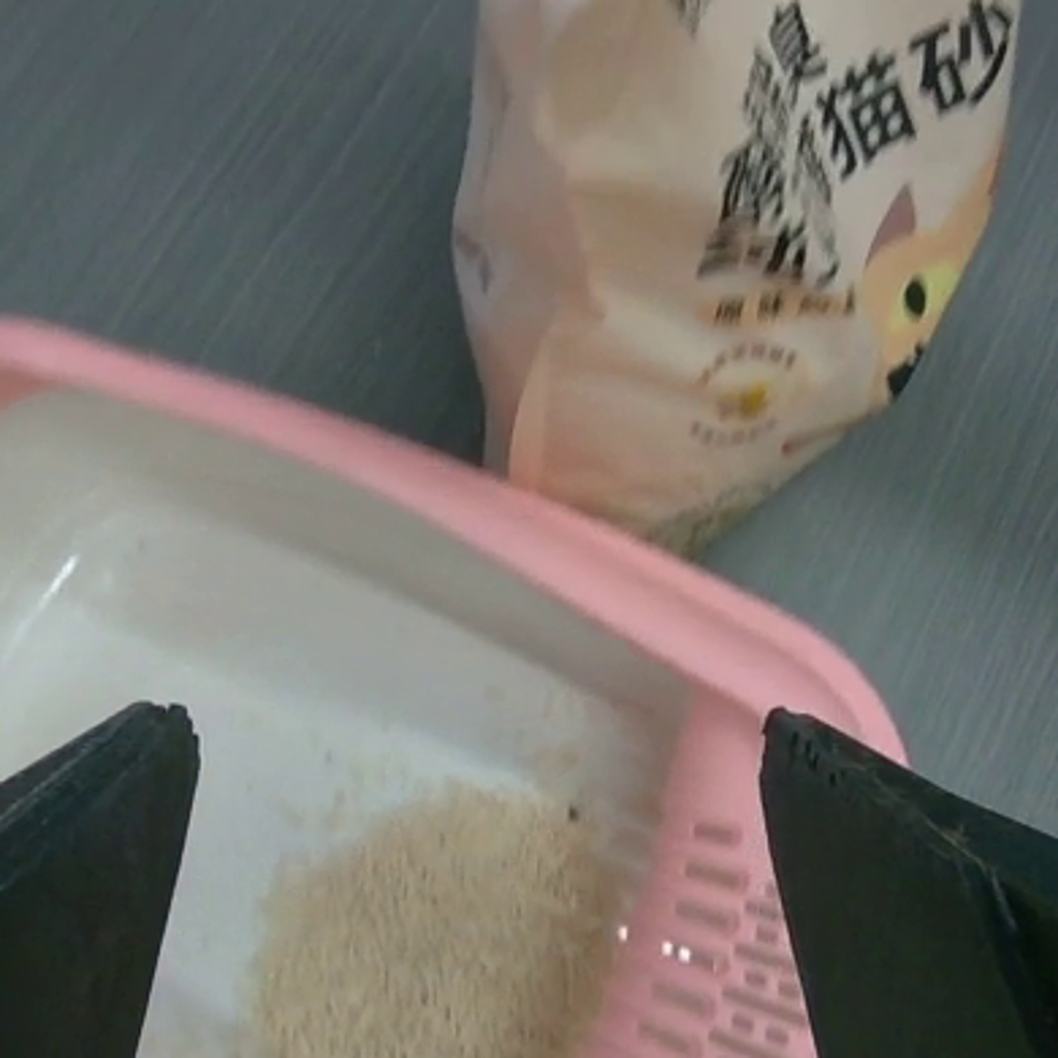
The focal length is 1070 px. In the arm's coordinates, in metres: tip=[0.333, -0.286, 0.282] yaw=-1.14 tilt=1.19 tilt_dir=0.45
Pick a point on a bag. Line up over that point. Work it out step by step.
Bag: at (733, 150)
Where the gripper would land: (514, 868)
Offset right in the picture ≈ 0.054 m
Offset up in the picture ≈ 0.138 m
Picture right, in the arm's axes = (cos(yaw), sin(yaw)) = (cos(-1.14), sin(-1.14)) = (0.418, -0.909)
Picture up, in the arm's axes = (-sin(yaw), cos(yaw)) = (0.909, 0.418)
Move = offset right · picture right + offset up · picture up = 0.054 · (0.418, -0.909) + 0.138 · (0.909, 0.418) = (0.148, 0.009) m
Target = tip + move = (0.333, -0.286) + (0.148, 0.009) = (0.481, -0.277) m
Distance to move = √(0.148² + 0.009²) = 0.148 m
Already lined up (within 0.02 m)? 0.148 ≥ 0.02, so no
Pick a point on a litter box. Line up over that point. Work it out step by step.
Litter box: at (42, 530)
Where the gripper would land: (514, 868)
Offset right in the picture ≈ -0.183 m
Offset up in the picture ≈ 0.126 m
Picture right, in the arm's axes = (cos(yaw), sin(yaw)) = (cos(-1.14), sin(-1.14)) = (0.418, -0.909)
Picture up, in the arm's axes = (-sin(yaw), cos(yaw)) = (0.909, 0.418)
Move = offset right · picture right + offset up · picture up = -0.183 · (0.418, -0.909) + 0.126 · (0.909, 0.418) = (0.038, 0.219) m
Target = tip + move = (0.333, -0.286) + (0.038, 0.219) = (0.371, -0.067) m
Distance to move = √(0.038² + 0.219²) = 0.222 m
Already lined up (within 0.02 m)? 0.222 ≥ 0.02, so no
